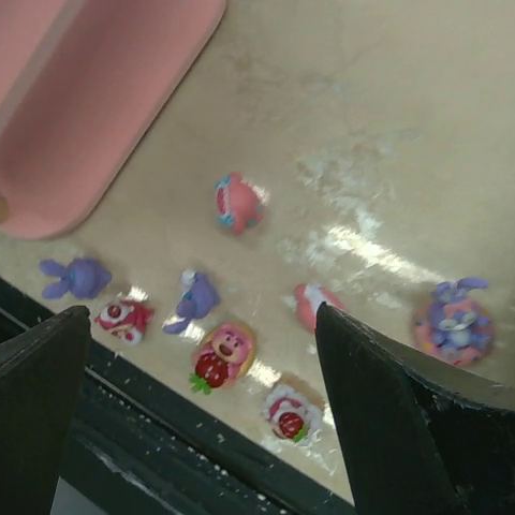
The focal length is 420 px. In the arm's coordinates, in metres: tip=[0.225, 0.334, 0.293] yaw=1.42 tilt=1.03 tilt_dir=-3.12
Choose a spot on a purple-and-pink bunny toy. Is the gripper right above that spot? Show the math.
Purple-and-pink bunny toy: pixel (457, 321)
Where the gripper would land: (282, 317)
Offset right in the image ~ 0.143 m
Offset up in the image ~ -0.005 m
Image right, in the arm's axes = (cos(yaw), sin(yaw)) = (cos(1.42), sin(1.42)) = (0.150, 0.989)
Image up, in the arm's axes = (-sin(yaw), cos(yaw)) = (-0.989, 0.150)
Move = offset right * image right + offset up * image up = 0.143 * (0.150, 0.989) + (-0.005) * (-0.989, 0.150) = (0.026, 0.141) m
New position = tip + move = (0.225, 0.334) + (0.026, 0.141) = (0.251, 0.475) m
Length of the move = sqrt(0.026**2 + 0.141**2) = 0.143 m
Lined up (within 0.02 m)? 0.143 >= 0.02, so no
